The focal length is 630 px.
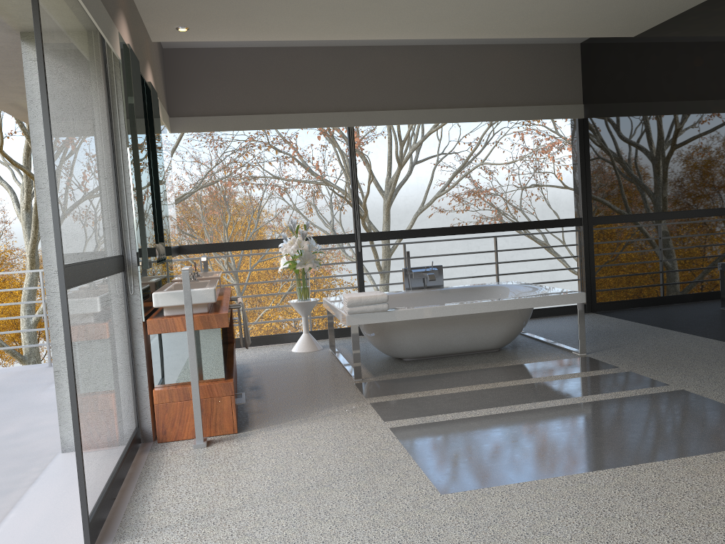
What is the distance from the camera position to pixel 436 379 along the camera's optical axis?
4.64m

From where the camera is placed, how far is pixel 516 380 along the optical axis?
4.45 m

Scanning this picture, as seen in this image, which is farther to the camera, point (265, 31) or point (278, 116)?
point (278, 116)

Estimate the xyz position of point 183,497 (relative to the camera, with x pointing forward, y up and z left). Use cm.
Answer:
(283, -101, 80)

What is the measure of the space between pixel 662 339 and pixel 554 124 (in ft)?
54.8

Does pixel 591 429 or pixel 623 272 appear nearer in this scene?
pixel 591 429

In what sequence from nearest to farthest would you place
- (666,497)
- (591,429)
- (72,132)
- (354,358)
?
(666,497), (591,429), (72,132), (354,358)

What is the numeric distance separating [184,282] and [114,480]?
106 cm

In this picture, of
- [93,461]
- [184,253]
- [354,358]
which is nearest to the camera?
[93,461]

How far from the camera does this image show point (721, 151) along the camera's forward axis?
200 inches

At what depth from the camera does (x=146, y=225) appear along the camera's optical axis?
3.85 meters

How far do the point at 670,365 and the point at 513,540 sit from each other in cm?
288

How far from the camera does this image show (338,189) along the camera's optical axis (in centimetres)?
1977

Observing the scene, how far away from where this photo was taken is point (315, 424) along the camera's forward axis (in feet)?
12.4

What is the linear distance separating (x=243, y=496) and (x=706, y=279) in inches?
173

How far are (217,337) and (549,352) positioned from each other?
2.88 meters

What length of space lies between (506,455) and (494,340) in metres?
2.30

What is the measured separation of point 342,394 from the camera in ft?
14.5

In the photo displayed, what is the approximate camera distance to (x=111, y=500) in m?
2.80

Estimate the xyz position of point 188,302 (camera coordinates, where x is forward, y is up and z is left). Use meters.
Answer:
(3.45, -0.17, 0.95)

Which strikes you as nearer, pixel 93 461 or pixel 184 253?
pixel 93 461

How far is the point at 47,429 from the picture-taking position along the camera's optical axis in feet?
13.3

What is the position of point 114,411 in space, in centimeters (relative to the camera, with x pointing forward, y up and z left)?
(375, -82, 146)
